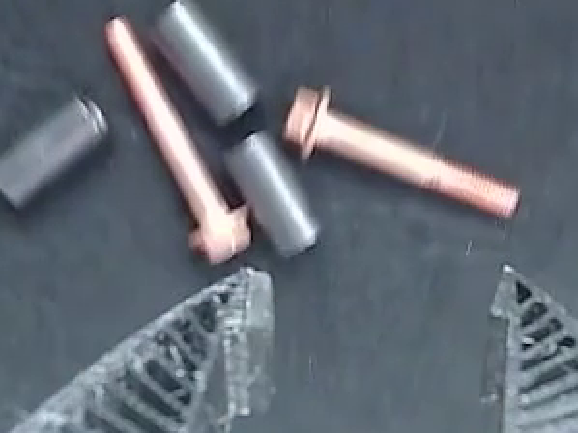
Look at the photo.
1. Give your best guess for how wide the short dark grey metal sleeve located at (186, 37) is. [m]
0.016 m wide.
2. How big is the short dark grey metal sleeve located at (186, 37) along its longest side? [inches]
It's 1.5 in long.
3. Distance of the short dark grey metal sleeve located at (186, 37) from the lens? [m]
That's 0.254 m.
